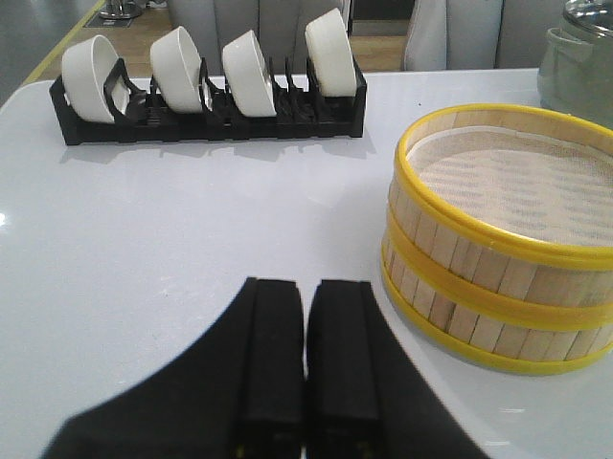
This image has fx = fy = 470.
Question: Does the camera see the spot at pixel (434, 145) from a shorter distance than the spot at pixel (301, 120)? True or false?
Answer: True.

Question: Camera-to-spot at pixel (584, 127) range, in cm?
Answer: 44.4

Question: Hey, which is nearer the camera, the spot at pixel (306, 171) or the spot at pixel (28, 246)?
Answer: spot at pixel (28, 246)

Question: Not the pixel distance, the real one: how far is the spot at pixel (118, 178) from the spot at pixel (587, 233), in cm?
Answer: 49.8

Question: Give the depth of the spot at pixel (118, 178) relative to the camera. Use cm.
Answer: 57.6

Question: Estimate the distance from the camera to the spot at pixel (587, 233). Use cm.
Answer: 37.2

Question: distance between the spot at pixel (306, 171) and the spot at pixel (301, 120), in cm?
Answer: 9.5

